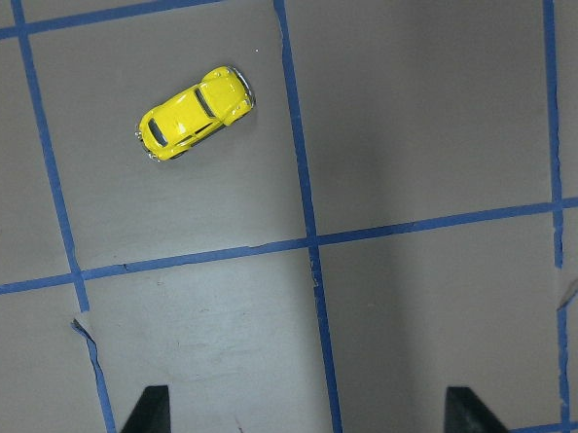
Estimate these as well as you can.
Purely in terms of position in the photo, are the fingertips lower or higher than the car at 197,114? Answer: In the photo, the fingertips appear lower than the car at 197,114.
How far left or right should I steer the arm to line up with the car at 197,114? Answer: Around 0.078 m left.
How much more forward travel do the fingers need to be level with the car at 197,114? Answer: 0.252 m.
